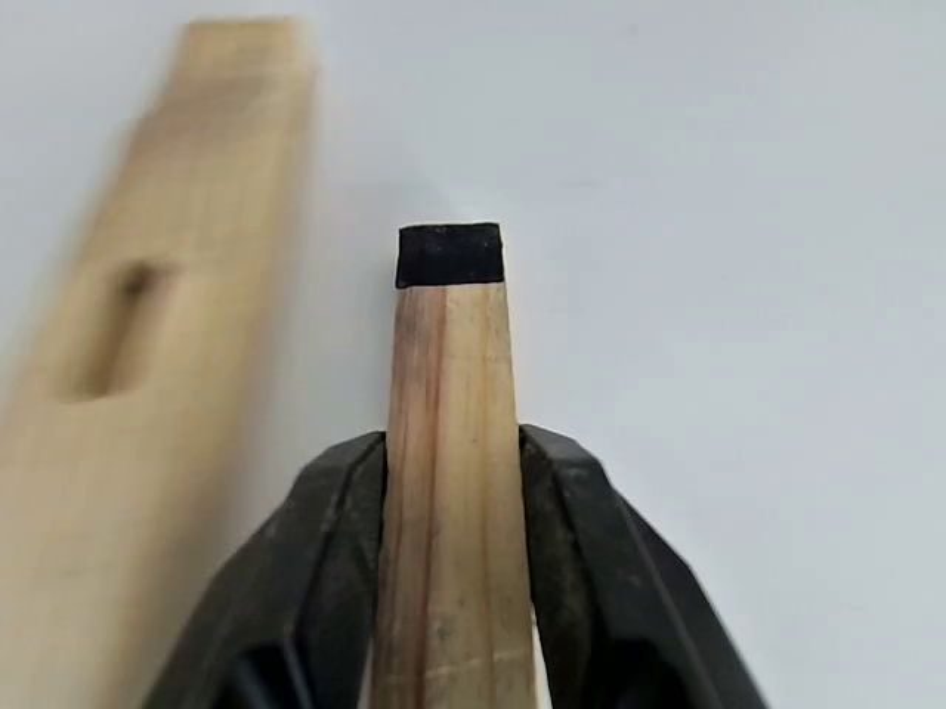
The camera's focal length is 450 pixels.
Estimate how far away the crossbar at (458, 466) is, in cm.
8.9
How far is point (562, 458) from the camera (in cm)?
8.2
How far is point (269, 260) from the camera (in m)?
0.116
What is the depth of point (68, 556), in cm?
8.0
